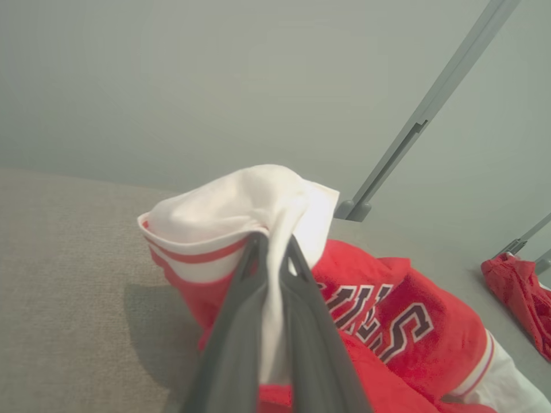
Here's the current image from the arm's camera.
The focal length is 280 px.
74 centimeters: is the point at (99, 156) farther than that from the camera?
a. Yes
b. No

b

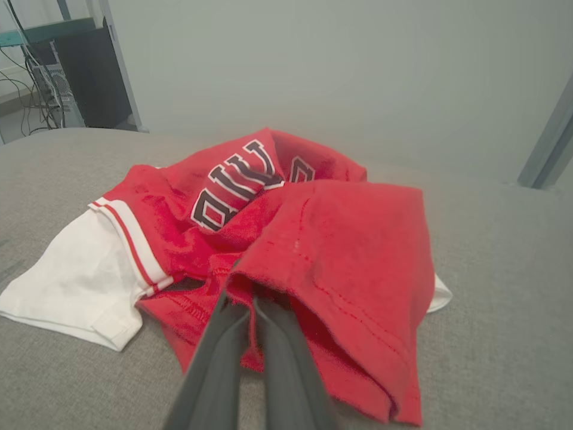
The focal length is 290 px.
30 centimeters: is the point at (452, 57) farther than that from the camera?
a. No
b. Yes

b

